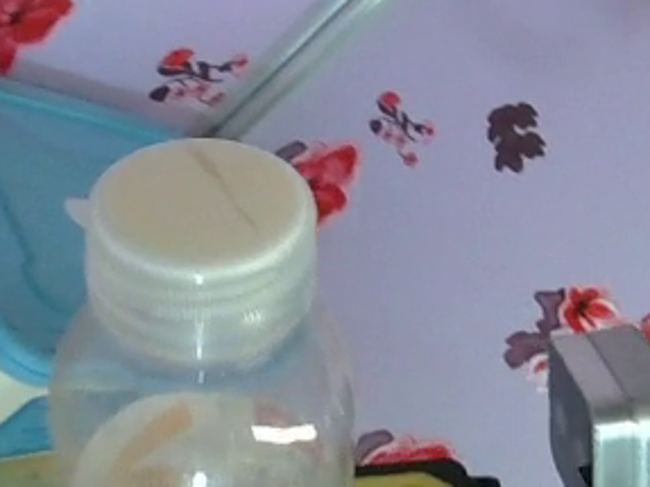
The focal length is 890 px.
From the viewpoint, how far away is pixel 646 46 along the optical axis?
0.72 m

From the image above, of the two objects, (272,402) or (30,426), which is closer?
(272,402)

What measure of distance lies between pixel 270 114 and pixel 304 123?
0.04 meters

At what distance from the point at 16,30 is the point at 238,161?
511 mm

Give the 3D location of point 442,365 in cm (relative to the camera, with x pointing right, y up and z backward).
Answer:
(9.9, -10.5, -77.6)

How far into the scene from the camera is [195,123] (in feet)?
2.81

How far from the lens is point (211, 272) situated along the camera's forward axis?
14.8cm

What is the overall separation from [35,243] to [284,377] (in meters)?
0.39

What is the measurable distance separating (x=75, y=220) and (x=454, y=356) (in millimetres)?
354

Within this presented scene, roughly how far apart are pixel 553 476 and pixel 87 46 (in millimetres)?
500

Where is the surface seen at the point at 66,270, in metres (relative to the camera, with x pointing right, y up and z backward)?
(-0.158, -0.016, -0.529)

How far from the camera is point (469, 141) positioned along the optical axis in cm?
77.5

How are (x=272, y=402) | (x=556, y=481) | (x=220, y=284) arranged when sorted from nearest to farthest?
(x=220, y=284), (x=272, y=402), (x=556, y=481)

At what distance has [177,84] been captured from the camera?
788mm

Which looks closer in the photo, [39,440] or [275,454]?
[275,454]

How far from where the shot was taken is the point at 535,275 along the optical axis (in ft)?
2.45

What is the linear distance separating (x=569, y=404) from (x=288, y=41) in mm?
644

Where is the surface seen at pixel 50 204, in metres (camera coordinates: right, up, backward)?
(-0.177, 0.025, -0.562)

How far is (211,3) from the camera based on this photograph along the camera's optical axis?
0.72 metres

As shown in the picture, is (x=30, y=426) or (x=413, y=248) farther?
(x=413, y=248)

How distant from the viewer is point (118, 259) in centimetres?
15.1

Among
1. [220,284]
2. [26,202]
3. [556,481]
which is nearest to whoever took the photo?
[220,284]

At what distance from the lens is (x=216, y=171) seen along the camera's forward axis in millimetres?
166
